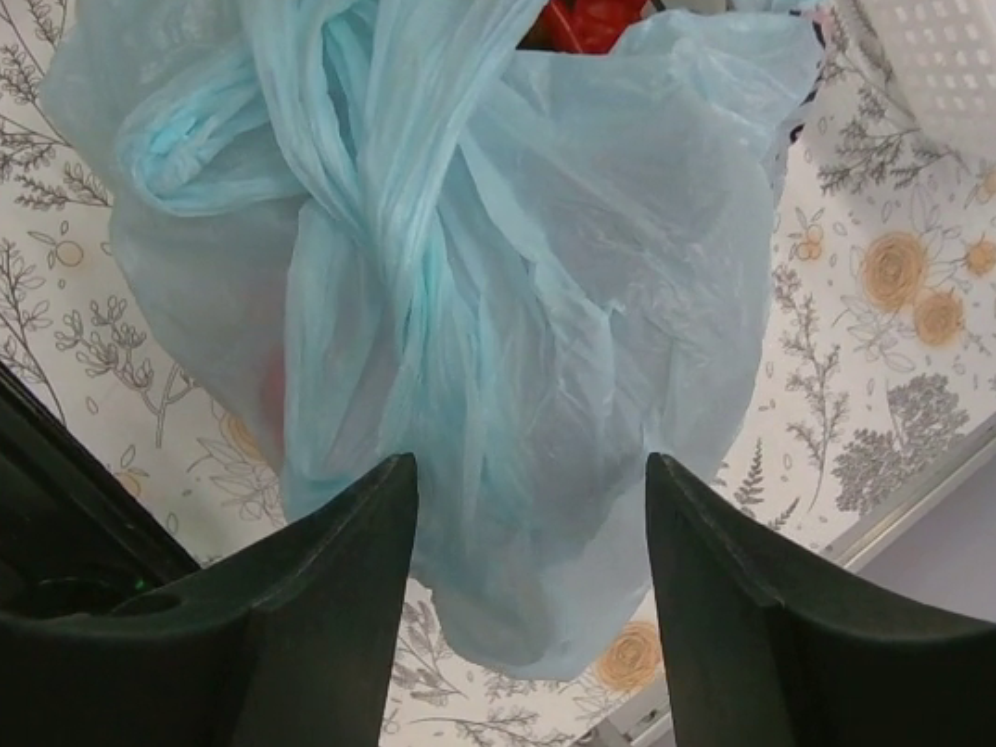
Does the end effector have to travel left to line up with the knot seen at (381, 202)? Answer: Yep
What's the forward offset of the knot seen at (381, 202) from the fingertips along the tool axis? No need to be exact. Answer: 4 cm
